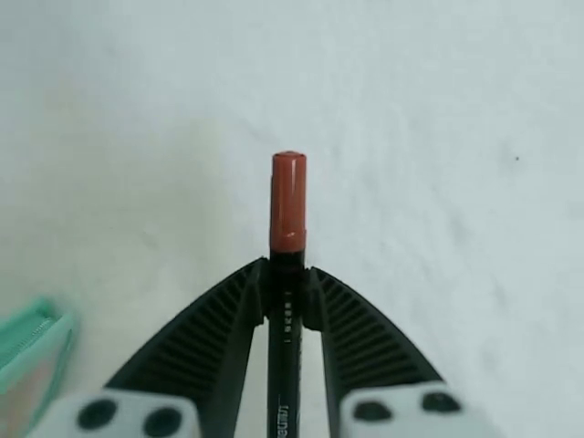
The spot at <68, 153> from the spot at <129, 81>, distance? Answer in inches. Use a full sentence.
Taking depth into account, the spot at <68, 153> and the spot at <129, 81> are 1.9 in apart.

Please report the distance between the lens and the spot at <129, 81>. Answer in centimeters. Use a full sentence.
The spot at <129, 81> sits 20.3 cm from the camera.

